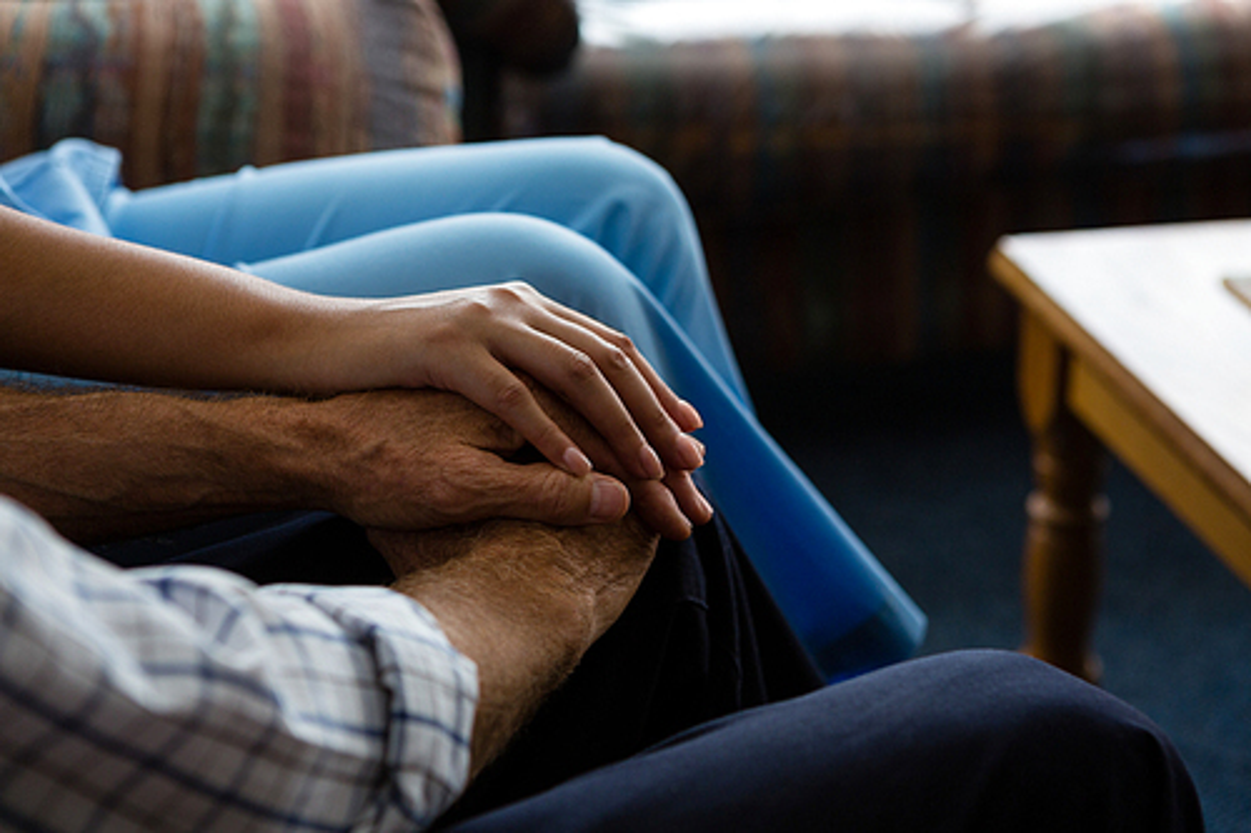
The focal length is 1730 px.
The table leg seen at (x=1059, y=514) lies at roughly 6 ft from the camera.
